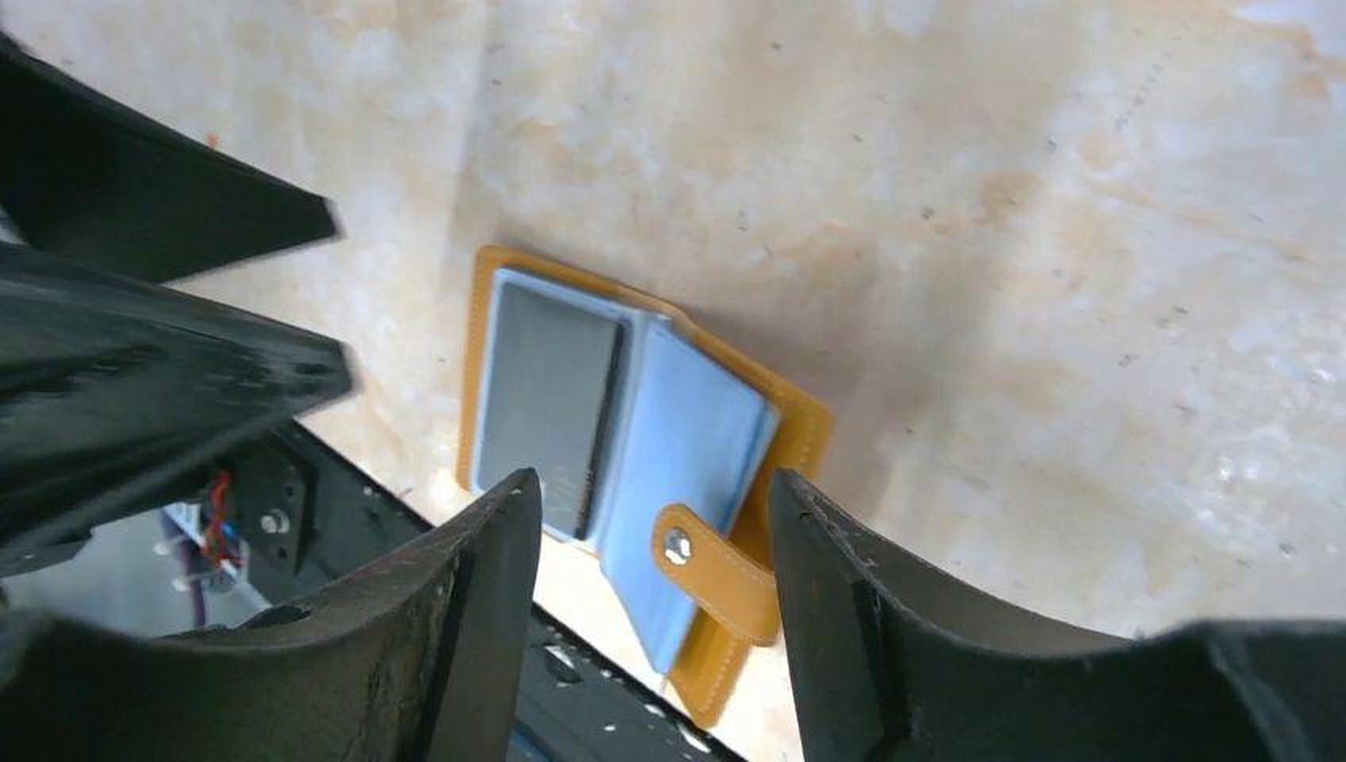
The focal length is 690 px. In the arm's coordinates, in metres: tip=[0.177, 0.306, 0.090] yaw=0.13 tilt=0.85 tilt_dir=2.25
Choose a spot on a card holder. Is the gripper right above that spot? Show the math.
Card holder: at (740, 627)
Going straight down, the gripper lands at: (719, 448)
Offset right in the picture ~ 0.014 m
Offset up in the picture ~ -0.039 m
Picture right, in the arm's axes = (cos(yaw), sin(yaw)) = (cos(0.13), sin(0.13)) = (0.992, 0.130)
Picture up, in the arm's axes = (-sin(yaw), cos(yaw)) = (-0.130, 0.992)
Move = offset right * picture right + offset up * picture up = 0.014 * (0.992, 0.130) + (-0.039) * (-0.130, 0.992) = (0.019, -0.037) m
Target = tip + move = (0.177, 0.306) + (0.019, -0.037) = (0.196, 0.269) m
Length of the move = sqrt(0.019**2 + (-0.037)**2) = 0.042 m
Lined up (within 0.02 m)? 0.042 >= 0.02, so no
